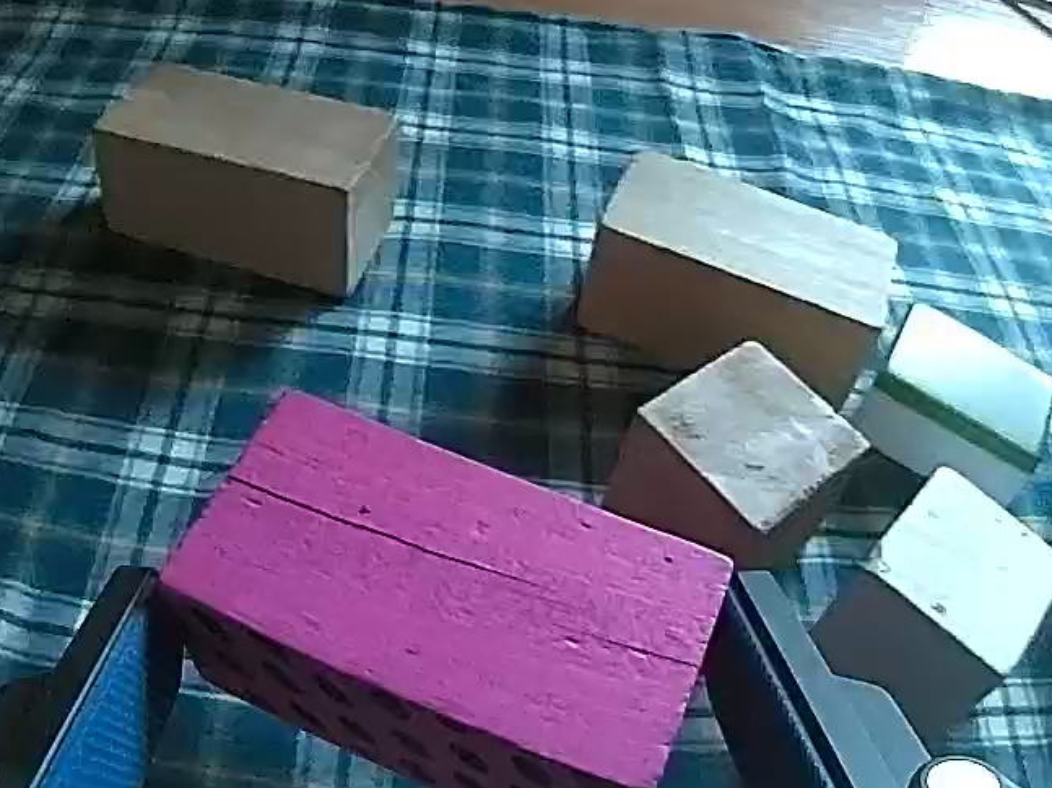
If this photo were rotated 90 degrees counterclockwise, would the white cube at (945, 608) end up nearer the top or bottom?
Top.

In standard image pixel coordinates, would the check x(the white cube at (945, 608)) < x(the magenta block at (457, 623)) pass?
No.

